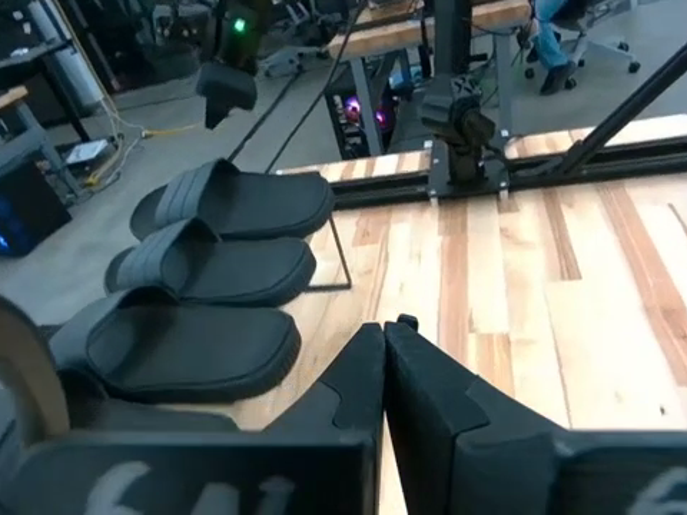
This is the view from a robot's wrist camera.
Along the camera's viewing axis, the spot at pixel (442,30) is 63 cm out.
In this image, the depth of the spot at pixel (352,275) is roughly 67 cm.
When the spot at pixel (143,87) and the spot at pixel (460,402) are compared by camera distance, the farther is the spot at pixel (143,87).
